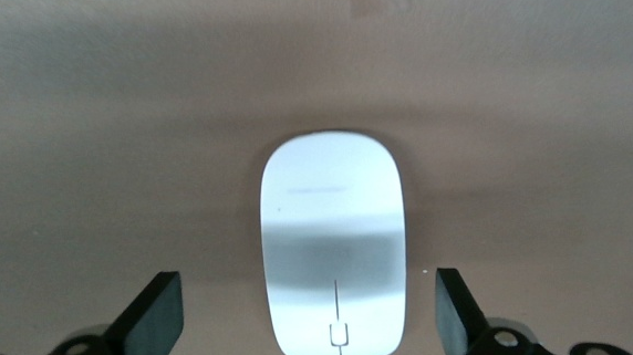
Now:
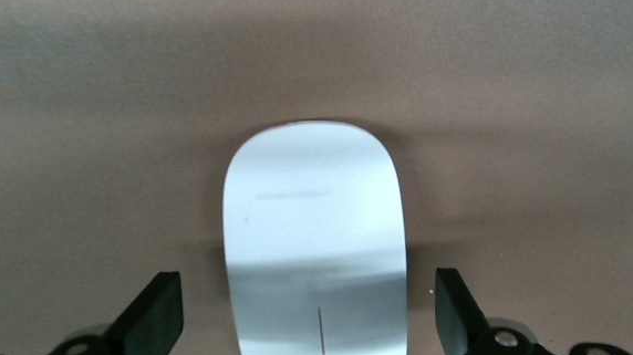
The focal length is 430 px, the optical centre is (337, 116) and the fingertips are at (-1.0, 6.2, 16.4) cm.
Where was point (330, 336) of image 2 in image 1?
[344, 293]
